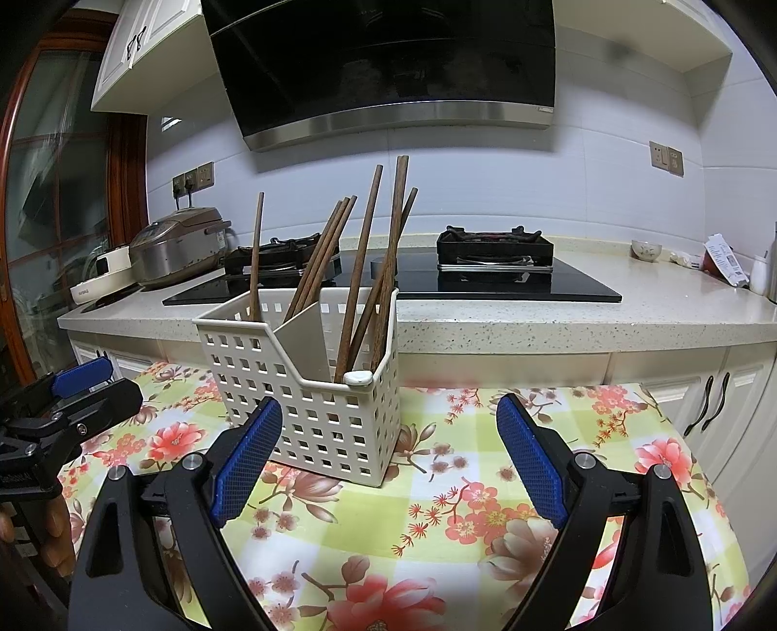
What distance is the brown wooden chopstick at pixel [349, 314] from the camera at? approximately 0.213 metres
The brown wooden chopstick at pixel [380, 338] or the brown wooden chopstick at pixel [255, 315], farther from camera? the brown wooden chopstick at pixel [255, 315]
